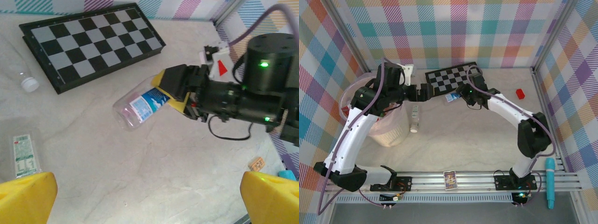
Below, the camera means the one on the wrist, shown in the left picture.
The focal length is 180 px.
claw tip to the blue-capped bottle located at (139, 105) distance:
225 mm
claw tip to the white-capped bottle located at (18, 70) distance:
423 mm
